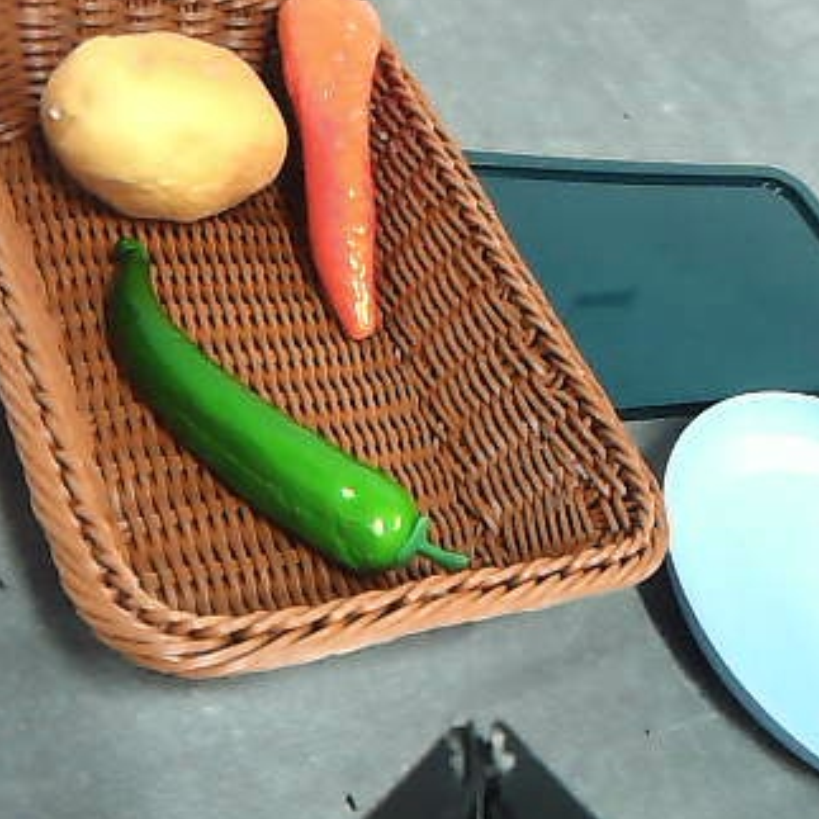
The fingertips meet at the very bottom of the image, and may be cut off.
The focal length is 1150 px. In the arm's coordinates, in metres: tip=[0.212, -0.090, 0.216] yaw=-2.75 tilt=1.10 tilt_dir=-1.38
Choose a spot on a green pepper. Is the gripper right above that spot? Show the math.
Green pepper: pixel (254, 439)
Where the gripper would land: below the image
Error right in the image ≈ -0.015 m
Error up in the image ≈ 0.196 m
Image right, in the arm's axes = (cos(yaw), sin(yaw)) = (cos(-2.75), sin(-2.75)) = (-0.924, -0.382)
Image up, in the arm's axes = (-sin(yaw), cos(yaw)) = (0.382, -0.924)
Move = error right × image right + error up × image up = -0.015 × (-0.924, -0.382) + 0.196 × (0.382, -0.924) = (0.089, -0.175) m
Target = tip + move = (0.212, -0.090) + (0.089, -0.175) = (0.301, -0.265) m
Distance to move = √(0.089² + (-0.175)²) = 0.196 m
Lined up (within 0.02 m)? 0.196 ≥ 0.02, so no
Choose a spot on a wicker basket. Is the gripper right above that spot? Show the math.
Wicker basket: pixel (51, 470)
Where the gripper would land: below the image
Error right in the image ≈ -0.068 m
Error up in the image ≈ 0.156 m
Image right, in the arm's axes = (cos(yaw), sin(yaw)) = (cos(-2.75), sin(-2.75)) = (-0.924, -0.382)
Image up, in the arm's axes = (-sin(yaw), cos(yaw)) = (0.382, -0.924)
Move = error right × image right + error up × image up = -0.068 × (-0.924, -0.382) + 0.156 × (0.382, -0.924) = (0.122, -0.118) m
Target = tip + move = (0.212, -0.090) + (0.122, -0.118) = (0.334, -0.208) m
Distance to move = √(0.122² + (-0.118)²) = 0.170 m
Lined up (within 0.02 m)? 0.170 ≥ 0.02, so no
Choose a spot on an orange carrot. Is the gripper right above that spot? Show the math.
Orange carrot: pixel (335, 145)
Where the gripper would land: below the image
Error right in the image ≈ -0.006 m
Error up in the image ≈ 0.334 m
Image right, in the arm's axes = (cos(yaw), sin(yaw)) = (cos(-2.75), sin(-2.75)) = (-0.924, -0.382)
Image up, in the arm's axes = (-sin(yaw), cos(yaw)) = (0.382, -0.924)
Move = error right × image right + error up × image up = -0.006 × (-0.924, -0.382) + 0.334 × (0.382, -0.924) = (0.133, -0.306) m
Target = tip + move = (0.212, -0.090) + (0.133, -0.306) = (0.345, -0.396) m
Distance to move = √(0.133² + (-0.306)²) = 0.334 m
Lined up (within 0.02 m)? 0.334 ≥ 0.02, so no
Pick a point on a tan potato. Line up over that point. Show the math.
Tan potato: pixel (166, 125)
Where the gripper would land: below the image
Error right in the image ≈ -0.064 m
Error up in the image ≈ 0.302 m
Image right, in the arm's axes = (cos(yaw), sin(yaw)) = (cos(-2.75), sin(-2.75)) = (-0.924, -0.382)
Image up, in the arm's axes = (-sin(yaw), cos(yaw)) = (0.382, -0.924)
Move = error right × image right + error up × image up = -0.064 × (-0.924, -0.382) + 0.302 × (0.382, -0.924) = (0.174, -0.255) m
Target = tip + move = (0.212, -0.090) + (0.174, -0.255) = (0.386, -0.345) m
Distance to move = √(0.174² + (-0.255)²) = 0.309 m
Lined up to begin with (within 0.02 m)? 0.309 ≥ 0.02, so no
